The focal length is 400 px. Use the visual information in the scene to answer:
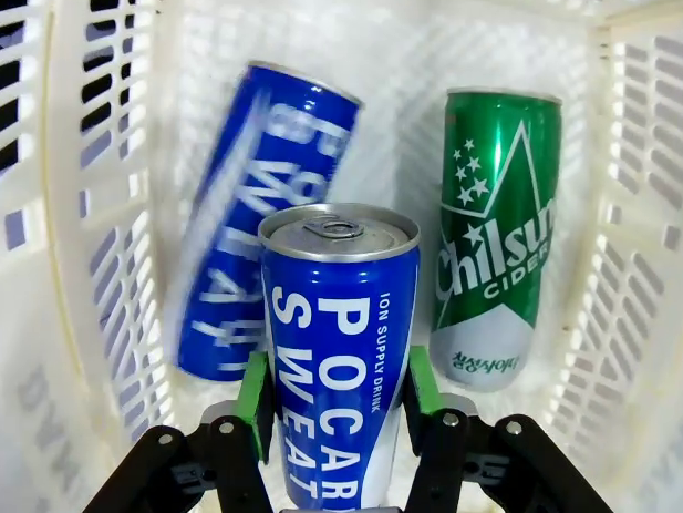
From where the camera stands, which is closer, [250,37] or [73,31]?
[73,31]

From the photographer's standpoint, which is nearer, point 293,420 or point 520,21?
point 293,420

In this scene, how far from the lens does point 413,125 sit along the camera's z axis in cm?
18.3

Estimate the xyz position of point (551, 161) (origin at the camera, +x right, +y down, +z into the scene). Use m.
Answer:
(0.084, -0.038, 0.143)

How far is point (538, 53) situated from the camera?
17.2cm

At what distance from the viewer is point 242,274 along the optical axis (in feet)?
0.515

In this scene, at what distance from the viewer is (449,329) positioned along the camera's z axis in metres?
0.170

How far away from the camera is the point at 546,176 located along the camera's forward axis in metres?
0.144

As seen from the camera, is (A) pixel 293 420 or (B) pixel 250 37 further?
(B) pixel 250 37

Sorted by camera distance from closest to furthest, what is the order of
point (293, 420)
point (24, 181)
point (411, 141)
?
point (24, 181) → point (293, 420) → point (411, 141)

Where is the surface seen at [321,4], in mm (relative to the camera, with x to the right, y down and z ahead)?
(-9, -118, 163)

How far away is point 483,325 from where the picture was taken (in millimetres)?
161

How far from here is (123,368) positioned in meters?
0.150

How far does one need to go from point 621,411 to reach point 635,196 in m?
0.106

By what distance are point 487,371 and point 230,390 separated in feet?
0.476

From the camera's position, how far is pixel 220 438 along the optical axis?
0.096 meters

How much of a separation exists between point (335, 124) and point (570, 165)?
0.134 m

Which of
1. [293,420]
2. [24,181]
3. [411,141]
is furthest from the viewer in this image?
[411,141]

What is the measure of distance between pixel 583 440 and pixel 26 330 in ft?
0.853

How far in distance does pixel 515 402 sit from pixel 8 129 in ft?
0.949

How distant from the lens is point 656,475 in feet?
0.389

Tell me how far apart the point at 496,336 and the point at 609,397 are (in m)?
0.082

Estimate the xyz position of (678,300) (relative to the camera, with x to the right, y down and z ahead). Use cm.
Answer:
(14.3, 1.8, 12.7)
